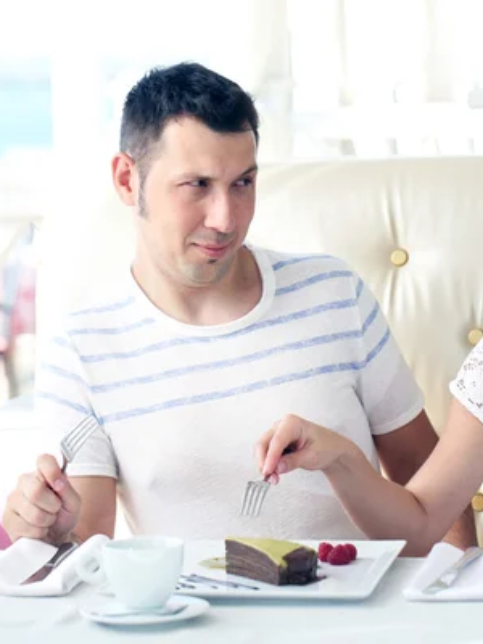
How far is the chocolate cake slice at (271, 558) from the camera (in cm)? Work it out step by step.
Edges: (224, 557), (318, 565)
Real size across the line of sight ≈ 9.7 cm
Size in the image = sqrt((318 - 224)^2 + (565 - 557)^2) = 94 px
Focal length ≈ 2230 px
Distance = focal length * real size / size in the image = 2230 * 9.7 / 94 = 230.1 cm
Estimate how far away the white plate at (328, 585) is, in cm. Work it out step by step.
Edges: (182, 569), (389, 569)
Real size across the line of sight ≈ 21.6 cm
Size in the image = 389 - 182 = 207 px
Distance = focal length * real size / size in the image = 2230 * 21.6 / 207 = 232.7 cm
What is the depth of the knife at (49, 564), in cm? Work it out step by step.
Edges: (28, 584), (72, 542)
Real size across the line of sight ≈ 6.6 cm
Size in the image = sqrt((72 - 28)^2 + (584 - 542)^2) = 61 px
Distance = focal length * real size / size in the image = 2230 * 6.6 / 61 = 241.3 cm
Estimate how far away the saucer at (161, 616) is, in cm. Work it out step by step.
Edges: (82, 616), (209, 606)
Real size across the line of sight ≈ 12.5 cm
Size in the image = sqrt((209 - 82)^2 + (616 - 606)^2) = 127 px
Distance = focal length * real size / size in the image = 2230 * 12.5 / 127 = 219.5 cm
